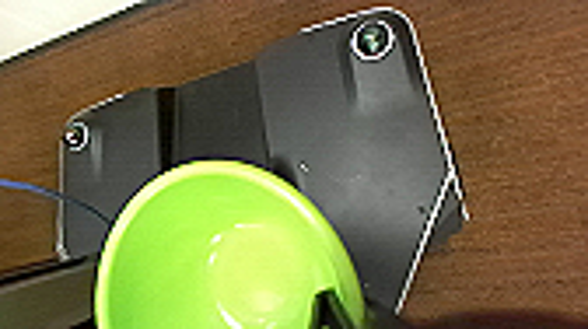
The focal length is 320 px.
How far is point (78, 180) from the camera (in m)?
0.583
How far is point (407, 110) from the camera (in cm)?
40.0
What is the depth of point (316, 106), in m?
0.441
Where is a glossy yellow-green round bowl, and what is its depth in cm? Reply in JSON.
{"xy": [222, 253], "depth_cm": 17.1}
